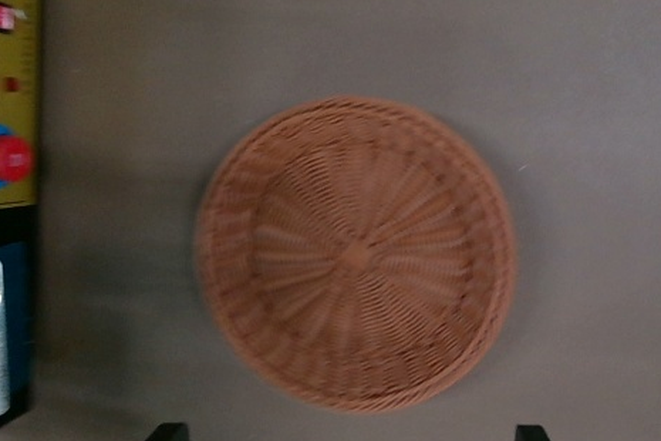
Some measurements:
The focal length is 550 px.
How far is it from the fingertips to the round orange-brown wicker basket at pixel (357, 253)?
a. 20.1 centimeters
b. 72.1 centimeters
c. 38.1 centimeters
c
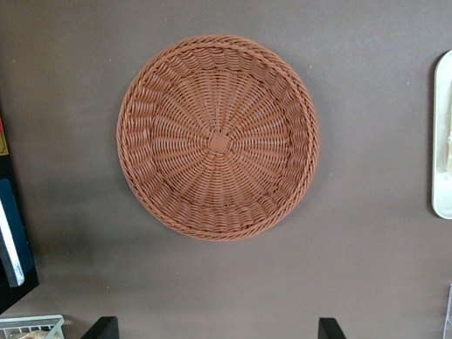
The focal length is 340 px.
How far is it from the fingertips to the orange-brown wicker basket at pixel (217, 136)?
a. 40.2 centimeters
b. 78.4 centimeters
a
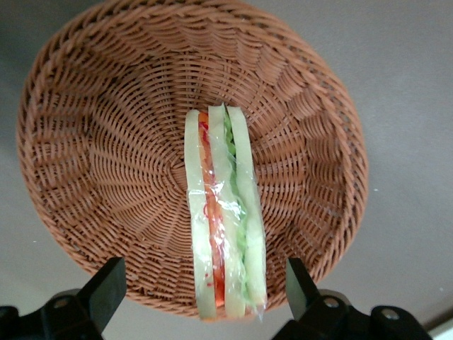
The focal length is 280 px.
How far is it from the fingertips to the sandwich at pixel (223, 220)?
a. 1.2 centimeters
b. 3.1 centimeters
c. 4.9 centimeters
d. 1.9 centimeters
b
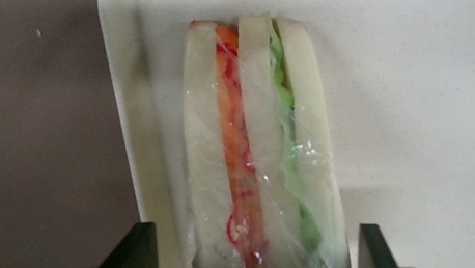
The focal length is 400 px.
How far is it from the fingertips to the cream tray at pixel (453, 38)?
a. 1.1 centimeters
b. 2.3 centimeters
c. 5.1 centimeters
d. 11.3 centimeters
d
